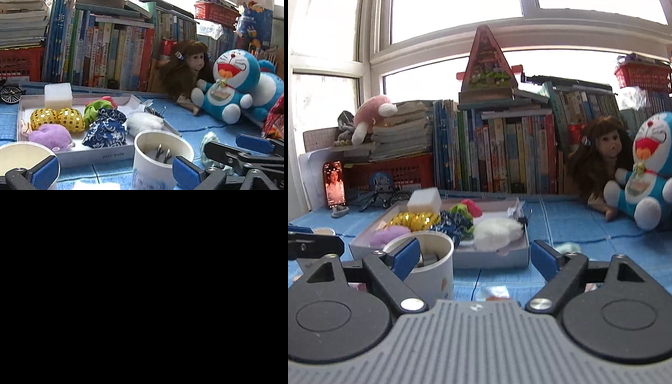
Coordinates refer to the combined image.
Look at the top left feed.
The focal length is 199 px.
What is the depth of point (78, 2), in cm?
53.6
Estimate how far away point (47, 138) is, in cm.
30.1
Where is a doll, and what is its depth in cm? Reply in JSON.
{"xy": [187, 70], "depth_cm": 61.7}
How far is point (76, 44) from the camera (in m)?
0.583
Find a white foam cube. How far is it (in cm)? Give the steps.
Position in the image: (58, 95)
Opposite edges: (44, 98), (72, 95)
Size in the image = sqrt((72 - 44)^2 + (98 - 95)^2) = 28 px
Physical size ≈ 6.0 cm
Distance = focal length * physical size / size in the image = 199 * 6.0 / 28 = 42.6 cm
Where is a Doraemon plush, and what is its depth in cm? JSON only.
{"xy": [235, 83], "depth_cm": 50.8}
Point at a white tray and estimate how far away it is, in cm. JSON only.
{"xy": [91, 153], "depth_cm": 29.7}
